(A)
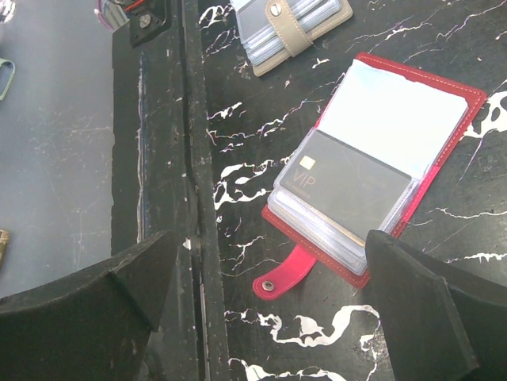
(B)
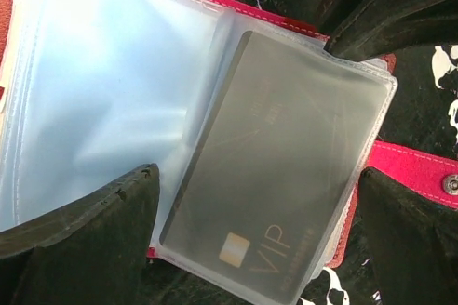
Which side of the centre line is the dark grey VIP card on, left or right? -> right
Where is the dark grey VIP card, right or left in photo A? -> right
